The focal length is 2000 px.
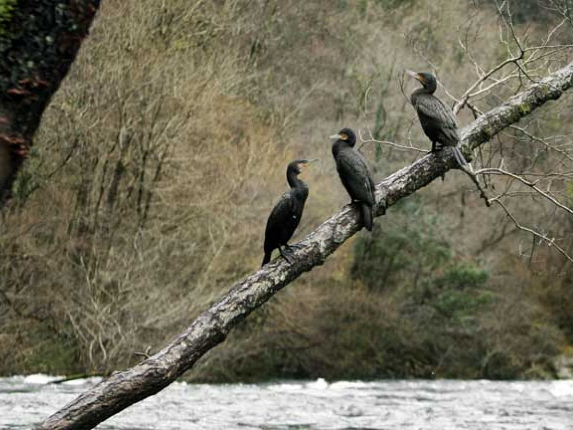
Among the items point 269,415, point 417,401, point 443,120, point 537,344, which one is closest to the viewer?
point 443,120

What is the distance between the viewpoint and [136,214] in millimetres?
42100

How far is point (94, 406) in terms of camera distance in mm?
8713

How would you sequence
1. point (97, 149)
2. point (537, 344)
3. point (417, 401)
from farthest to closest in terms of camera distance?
point (537, 344)
point (97, 149)
point (417, 401)

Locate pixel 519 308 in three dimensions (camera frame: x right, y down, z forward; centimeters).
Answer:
(611, 245, 5244)

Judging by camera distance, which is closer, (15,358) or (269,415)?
(269,415)

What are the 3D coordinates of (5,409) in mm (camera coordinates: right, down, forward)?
(-3696, 2565, 26418)

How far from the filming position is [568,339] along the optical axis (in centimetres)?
5470

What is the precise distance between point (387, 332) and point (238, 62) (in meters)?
7.93

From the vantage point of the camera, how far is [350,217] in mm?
11551

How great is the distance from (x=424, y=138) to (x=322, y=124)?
3061mm

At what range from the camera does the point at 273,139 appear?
47819mm

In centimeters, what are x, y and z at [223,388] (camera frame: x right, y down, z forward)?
(-122, 336, 3870)

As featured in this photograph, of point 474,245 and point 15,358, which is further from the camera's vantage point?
point 474,245

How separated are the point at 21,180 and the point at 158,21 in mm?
7587

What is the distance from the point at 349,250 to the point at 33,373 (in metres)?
14.7

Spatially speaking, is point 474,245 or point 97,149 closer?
point 97,149

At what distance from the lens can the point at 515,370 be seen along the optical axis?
50689 millimetres

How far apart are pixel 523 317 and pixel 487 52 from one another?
7082 mm

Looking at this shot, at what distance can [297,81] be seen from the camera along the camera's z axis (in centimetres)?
5587

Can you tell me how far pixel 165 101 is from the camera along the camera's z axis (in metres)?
42.8

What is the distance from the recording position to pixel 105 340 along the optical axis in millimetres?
38510

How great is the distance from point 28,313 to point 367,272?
14605 mm
